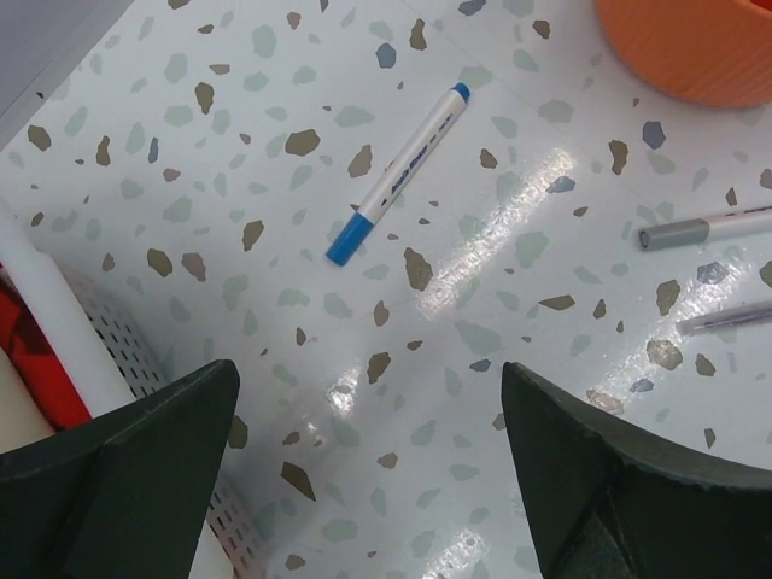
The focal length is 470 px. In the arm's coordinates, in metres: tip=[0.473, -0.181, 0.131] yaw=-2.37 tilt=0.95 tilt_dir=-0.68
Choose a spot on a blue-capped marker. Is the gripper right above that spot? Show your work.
Blue-capped marker: at (451, 105)
Going straight down, the gripper lands at: (409, 356)
Offset right in the image ≈ 0.025 m
Offset up in the image ≈ 0.139 m
Image right, in the arm's axes = (cos(yaw), sin(yaw)) = (cos(-2.37), sin(-2.37)) = (-0.717, -0.697)
Image up, in the arm's axes = (-sin(yaw), cos(yaw)) = (0.697, -0.717)
Move = offset right · image right + offset up · image up = 0.025 · (-0.717, -0.697) + 0.139 · (0.697, -0.717) = (0.079, -0.117) m
Target = tip + move = (0.473, -0.181) + (0.079, -0.117) = (0.552, -0.298) m
Length of the move = √(0.079² + (-0.117)²) = 0.141 m
Lined up (within 0.02 m)? 0.141 ≥ 0.02, so no
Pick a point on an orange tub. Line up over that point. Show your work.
Orange tub: at (703, 51)
Going straight down, the gripper lands at: (409, 356)
Offset right in the image ≈ 0.132 m
Offset up in the image ≈ 0.131 m
Image right, in the arm's axes = (cos(yaw), sin(yaw)) = (cos(-2.37), sin(-2.37)) = (-0.717, -0.697)
Image up, in the arm's axes = (-sin(yaw), cos(yaw)) = (0.697, -0.717)
Move = offset right · image right + offset up · image up = 0.132 · (-0.717, -0.697) + 0.131 · (0.697, -0.717) = (-0.003, -0.186) m
Target = tip + move = (0.473, -0.181) + (-0.003, -0.186) = (0.470, -0.367) m
Length of the move = √((-0.003)² + (-0.186)²) = 0.186 m
Lined up before moving (within 0.02 m)? 0.186 ≥ 0.02, so no
